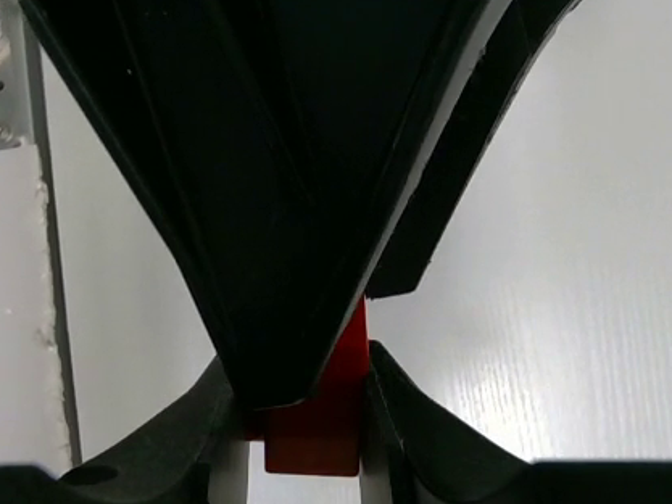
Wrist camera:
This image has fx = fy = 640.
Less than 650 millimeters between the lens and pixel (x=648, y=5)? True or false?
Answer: true
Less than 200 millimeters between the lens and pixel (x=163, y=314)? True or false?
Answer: false
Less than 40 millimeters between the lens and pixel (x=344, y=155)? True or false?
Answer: false
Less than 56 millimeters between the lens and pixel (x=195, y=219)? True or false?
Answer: false
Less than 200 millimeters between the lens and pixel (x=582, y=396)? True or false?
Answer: false
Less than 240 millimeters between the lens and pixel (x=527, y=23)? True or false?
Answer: true
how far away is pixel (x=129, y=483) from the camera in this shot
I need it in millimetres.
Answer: about 68 millimeters
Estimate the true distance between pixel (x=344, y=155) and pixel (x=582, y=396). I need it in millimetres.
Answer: about 304 millimeters
